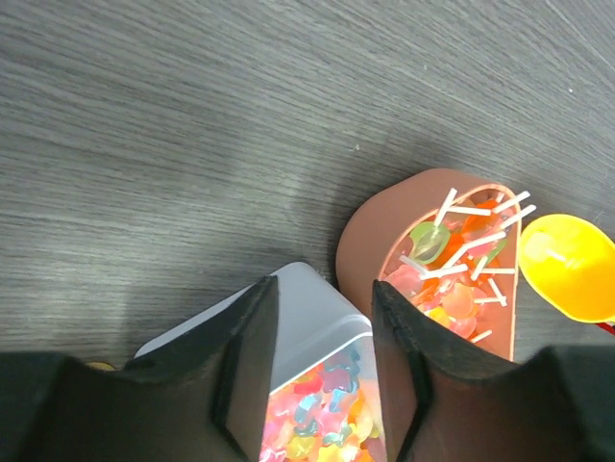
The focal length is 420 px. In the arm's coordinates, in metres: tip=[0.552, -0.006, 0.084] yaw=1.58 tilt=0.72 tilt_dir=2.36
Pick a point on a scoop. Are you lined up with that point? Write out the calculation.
Scoop: pixel (578, 269)
Spot straight below the gripper: (257, 229)
Offset right in the picture: about 0.252 m
Offset up in the picture: about -0.077 m
Picture right, in the arm's axes = (cos(yaw), sin(yaw)) = (cos(1.58), sin(1.58)) = (-0.009, 1.000)
Picture up, in the arm's axes = (-sin(yaw), cos(yaw)) = (-1.000, -0.009)
Move = offset right * picture right + offset up * picture up = 0.252 * (-0.009, 1.000) + (-0.077) * (-1.000, -0.009) = (0.075, 0.253) m
Target = tip + move = (0.552, -0.006) + (0.075, 0.253) = (0.627, 0.247) m
Length of the move = sqrt(0.075^2 + 0.253^2) = 0.264 m
Lined up (within 0.02 m)? 0.264 >= 0.02, so no
